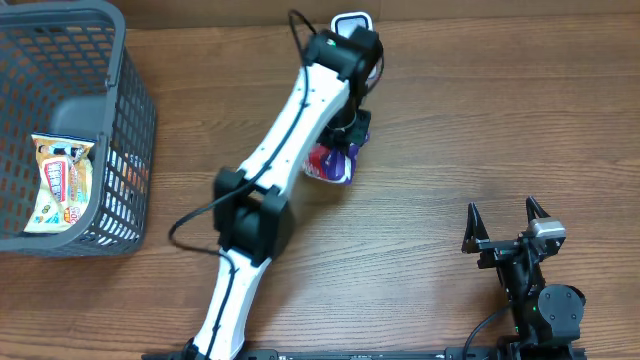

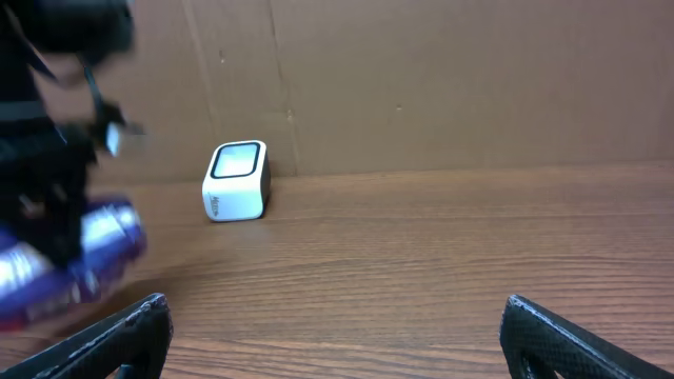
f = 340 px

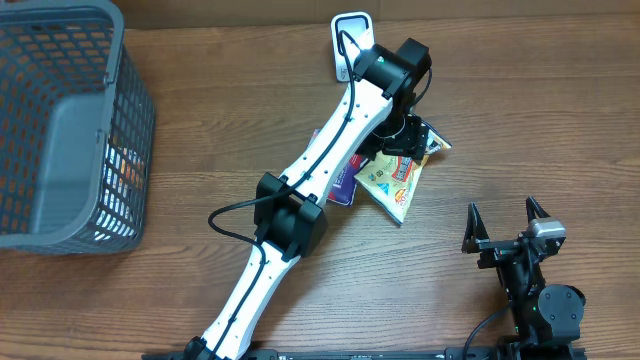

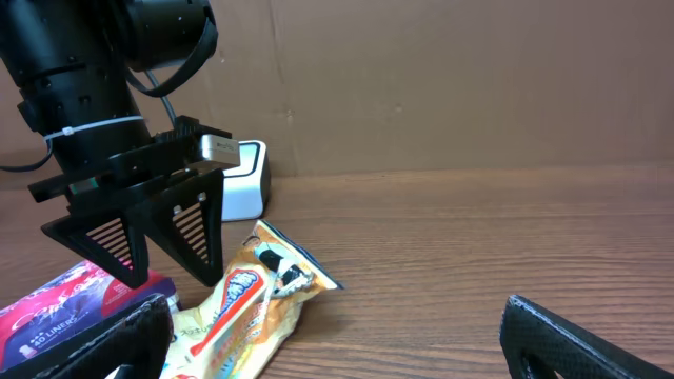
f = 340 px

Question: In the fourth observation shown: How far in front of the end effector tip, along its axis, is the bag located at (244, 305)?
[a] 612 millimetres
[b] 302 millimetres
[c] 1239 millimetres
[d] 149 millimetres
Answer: d

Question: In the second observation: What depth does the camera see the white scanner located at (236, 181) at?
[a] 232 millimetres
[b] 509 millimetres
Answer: b

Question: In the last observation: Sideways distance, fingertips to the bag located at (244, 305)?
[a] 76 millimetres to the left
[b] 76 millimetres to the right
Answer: a

